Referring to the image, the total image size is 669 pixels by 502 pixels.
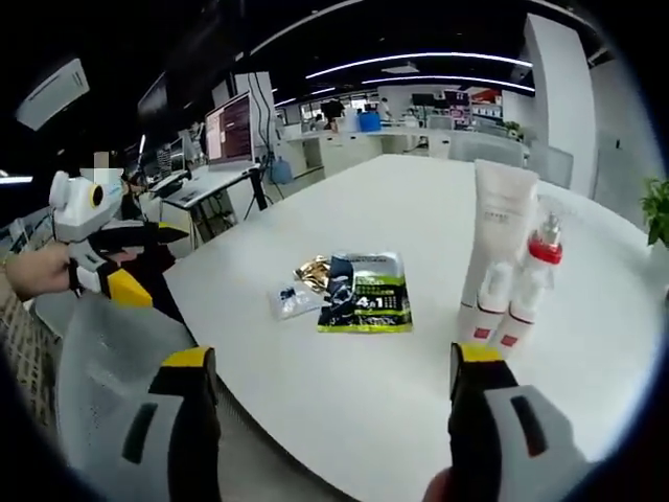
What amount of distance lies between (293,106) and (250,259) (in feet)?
19.670

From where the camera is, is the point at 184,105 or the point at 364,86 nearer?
the point at 184,105

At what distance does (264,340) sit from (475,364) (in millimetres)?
246

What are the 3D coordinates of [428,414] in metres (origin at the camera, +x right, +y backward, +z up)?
(0.090, -0.149, -0.154)

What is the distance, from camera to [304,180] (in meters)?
3.477

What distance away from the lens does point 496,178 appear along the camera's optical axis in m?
0.138

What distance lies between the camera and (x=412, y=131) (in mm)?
2333

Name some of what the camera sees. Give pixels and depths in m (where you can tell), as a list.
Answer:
- red collar (545, 251)
- grey chair (116, 345)
- tall white tube (501, 225): 0.150 m

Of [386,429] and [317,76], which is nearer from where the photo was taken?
[386,429]

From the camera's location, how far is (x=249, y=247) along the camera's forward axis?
1.524 ft

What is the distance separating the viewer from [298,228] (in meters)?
0.499

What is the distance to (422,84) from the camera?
4.056m

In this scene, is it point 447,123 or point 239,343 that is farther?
point 447,123

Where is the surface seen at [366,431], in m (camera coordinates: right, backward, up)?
(0.031, -0.149, -0.165)

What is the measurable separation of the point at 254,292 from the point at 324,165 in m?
3.083

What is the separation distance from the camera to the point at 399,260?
34.8cm

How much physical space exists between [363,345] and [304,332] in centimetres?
7.6

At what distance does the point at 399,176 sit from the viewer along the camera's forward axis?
737 millimetres
